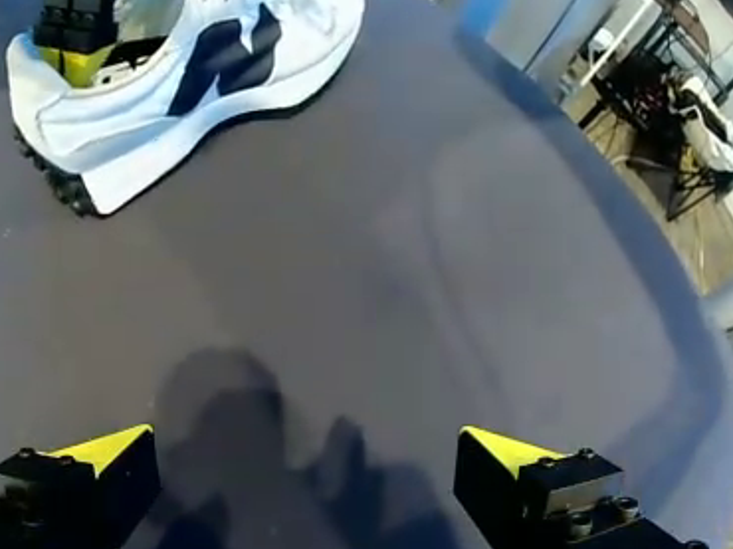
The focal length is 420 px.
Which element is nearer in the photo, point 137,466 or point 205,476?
point 137,466

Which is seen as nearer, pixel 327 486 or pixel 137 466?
pixel 137 466

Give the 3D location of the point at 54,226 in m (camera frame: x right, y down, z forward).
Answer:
(-0.205, -0.032, 0.220)

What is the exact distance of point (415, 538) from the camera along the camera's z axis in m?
0.22

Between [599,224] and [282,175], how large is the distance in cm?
29.3

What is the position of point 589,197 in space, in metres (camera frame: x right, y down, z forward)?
(0.221, -0.074, 0.366)

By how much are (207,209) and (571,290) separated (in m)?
0.28

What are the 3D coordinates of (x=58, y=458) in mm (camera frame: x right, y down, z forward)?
(-62, 39, 63)

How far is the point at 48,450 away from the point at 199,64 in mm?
244

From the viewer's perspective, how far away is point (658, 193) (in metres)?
1.76

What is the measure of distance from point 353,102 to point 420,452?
0.872 feet

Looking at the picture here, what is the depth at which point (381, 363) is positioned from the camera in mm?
252

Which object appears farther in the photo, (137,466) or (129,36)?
(129,36)

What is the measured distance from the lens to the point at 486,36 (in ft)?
2.26

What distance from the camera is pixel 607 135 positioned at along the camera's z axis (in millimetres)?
1756

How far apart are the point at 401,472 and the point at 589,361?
178 mm

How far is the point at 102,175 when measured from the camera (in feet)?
0.70

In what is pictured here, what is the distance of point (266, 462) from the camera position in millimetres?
213

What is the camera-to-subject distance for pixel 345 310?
25.8 cm

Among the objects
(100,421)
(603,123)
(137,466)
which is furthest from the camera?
(603,123)

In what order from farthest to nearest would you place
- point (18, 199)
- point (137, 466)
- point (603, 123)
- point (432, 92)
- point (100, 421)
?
point (603, 123) > point (432, 92) > point (18, 199) > point (100, 421) > point (137, 466)

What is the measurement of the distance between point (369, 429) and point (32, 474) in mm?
201

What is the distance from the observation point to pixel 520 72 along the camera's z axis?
412mm
